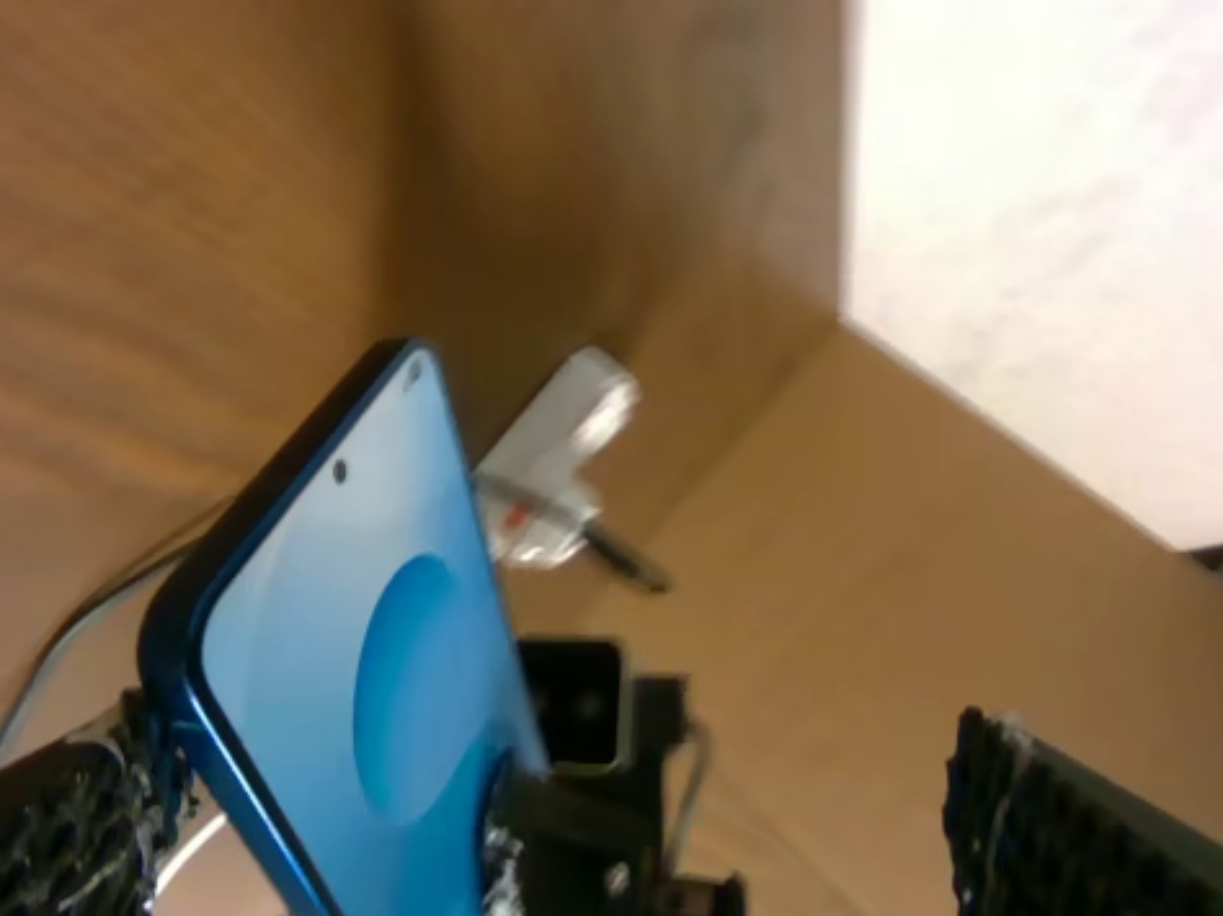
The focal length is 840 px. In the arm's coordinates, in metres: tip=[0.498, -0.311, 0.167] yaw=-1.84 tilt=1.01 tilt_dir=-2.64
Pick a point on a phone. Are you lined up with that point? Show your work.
Phone: pixel (328, 667)
Where the gripper would land, going straight down: (324, 525)
Offset right in the image ~ -0.011 m
Offset up in the image ~ -0.011 m
Image right, in the arm's axes = (cos(yaw), sin(yaw)) = (cos(-1.84), sin(-1.84)) = (-0.266, -0.964)
Image up, in the arm's axes = (-sin(yaw), cos(yaw)) = (0.964, -0.266)
Move = offset right * image right + offset up * image up = -0.011 * (-0.266, -0.964) + (-0.011) * (0.964, -0.266) = (-0.008, 0.014) m
Target = tip + move = (0.498, -0.311) + (-0.008, 0.014) = (0.490, -0.297) m
Distance to move = sqrt((-0.008)**2 + 0.014**2) = 0.016 m
Lined up (within 0.02 m)? 0.016 < 0.02, so yes
